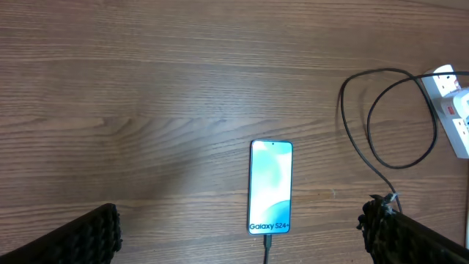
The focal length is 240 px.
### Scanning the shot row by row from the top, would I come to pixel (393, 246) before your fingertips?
no

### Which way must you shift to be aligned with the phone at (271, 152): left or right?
right

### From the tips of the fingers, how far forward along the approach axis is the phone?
28.0 centimetres

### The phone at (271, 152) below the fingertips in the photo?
no

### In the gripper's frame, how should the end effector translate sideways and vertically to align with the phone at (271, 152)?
6.2 centimetres to the right and 13.8 centimetres down

